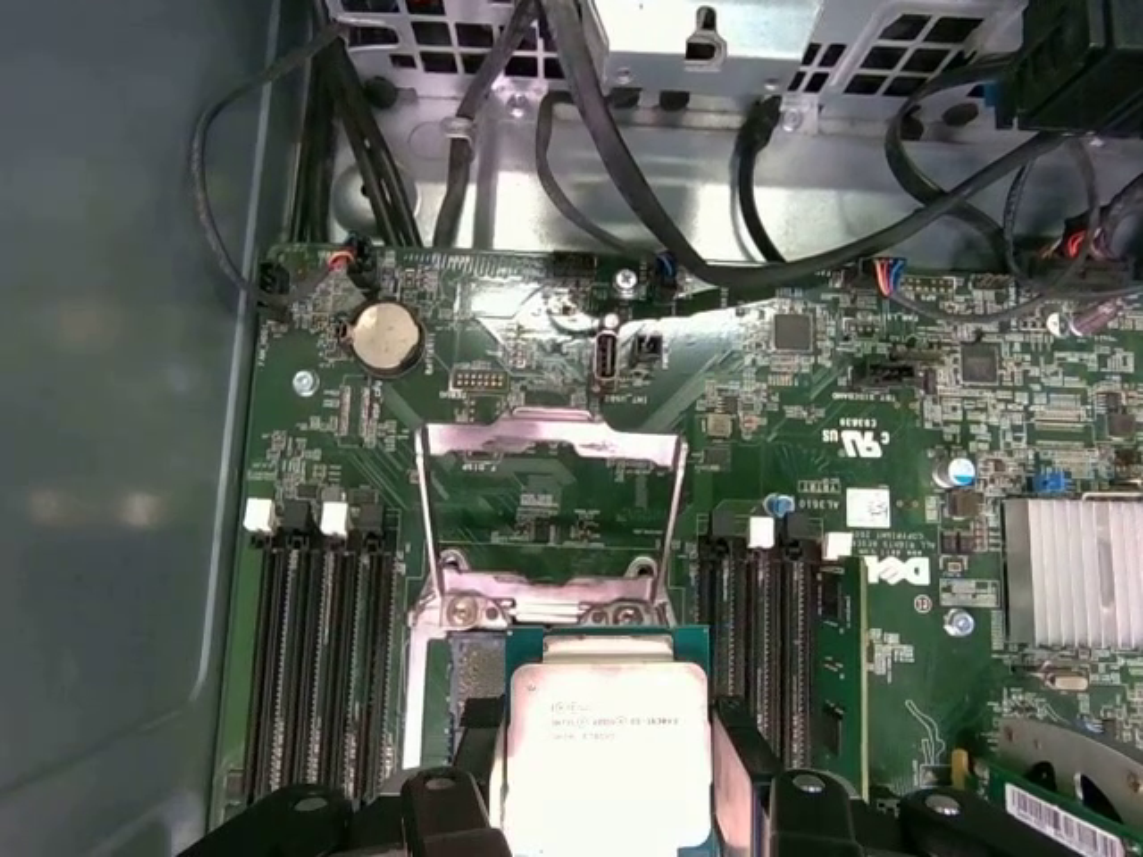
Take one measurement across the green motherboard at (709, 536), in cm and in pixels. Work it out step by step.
Physical size ≈ 22.0 cm
Edges: (243, 536), (1004, 536)
Apparent size = 1004 − 243 = 761 px
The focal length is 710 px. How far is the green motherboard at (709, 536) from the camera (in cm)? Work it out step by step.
Depth = focal length × physical size / apparent size = 710 × 22.0 / 761 = 20.5 cm
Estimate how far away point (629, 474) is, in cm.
20.9
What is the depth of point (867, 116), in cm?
24.3
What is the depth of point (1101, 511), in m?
0.199
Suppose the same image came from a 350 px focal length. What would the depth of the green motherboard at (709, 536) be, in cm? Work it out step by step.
Depth = focal length × physical size / apparent size = 350 × 22.0 / 761 = 10.1 cm
